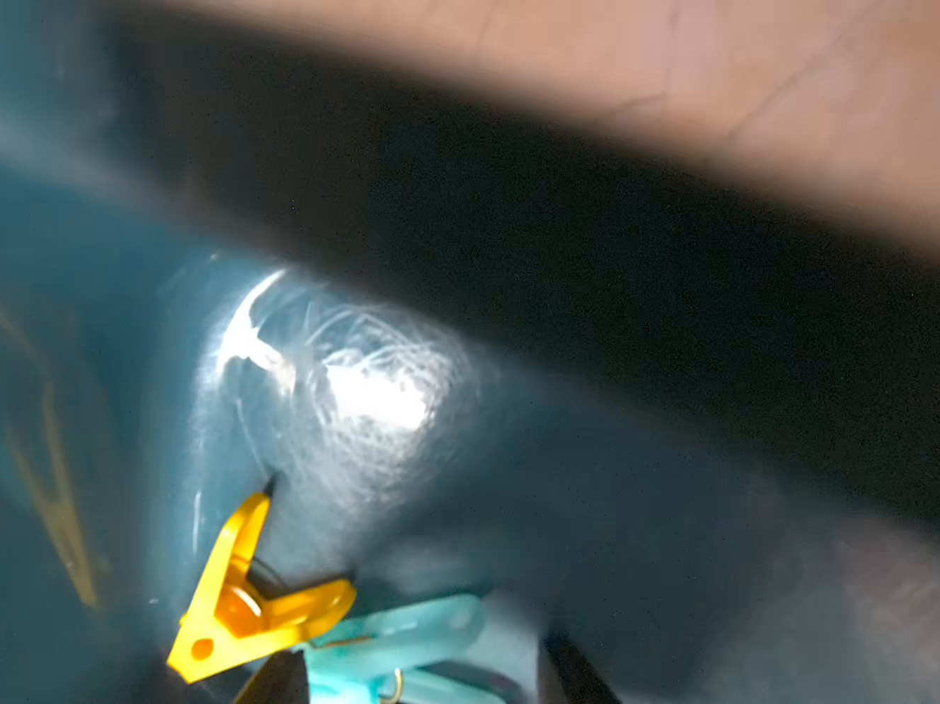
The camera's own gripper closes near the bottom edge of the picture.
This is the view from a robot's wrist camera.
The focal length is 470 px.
Projected onto the approach axis, the distance from the fingertips to the yellow clothespin at pixel (x=237, y=626) comes to 0.010 meters.
Measured from the fingertips, the blue clothespin at pixel (x=373, y=690) is 0.013 meters away.
In gripper coordinates, the vertical delta from the gripper's pointing axis to the yellow clothespin at pixel (x=237, y=626) is 0.004 meters up.
For alignment with the yellow clothespin at pixel (x=237, y=626), the direction of travel is left.
